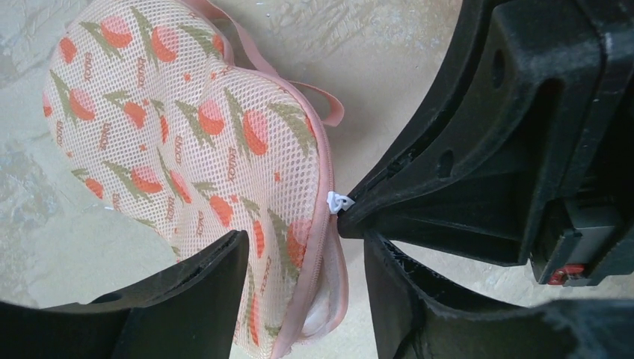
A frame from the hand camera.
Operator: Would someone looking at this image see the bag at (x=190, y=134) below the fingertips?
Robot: nope
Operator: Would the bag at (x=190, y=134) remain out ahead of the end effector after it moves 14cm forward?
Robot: nope
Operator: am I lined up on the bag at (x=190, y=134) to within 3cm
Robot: nope
